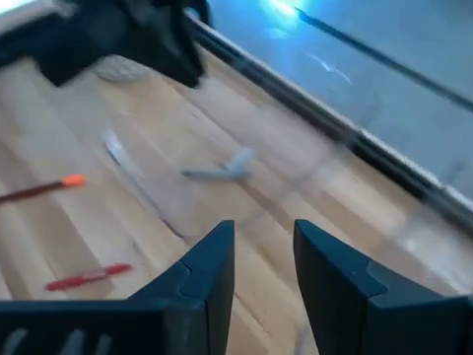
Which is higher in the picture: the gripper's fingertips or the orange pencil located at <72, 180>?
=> The orange pencil located at <72, 180>
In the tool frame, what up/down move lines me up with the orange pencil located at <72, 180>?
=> 9.2 cm down
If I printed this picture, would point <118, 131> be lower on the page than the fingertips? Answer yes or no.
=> No
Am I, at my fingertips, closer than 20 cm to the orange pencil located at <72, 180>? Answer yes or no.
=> No
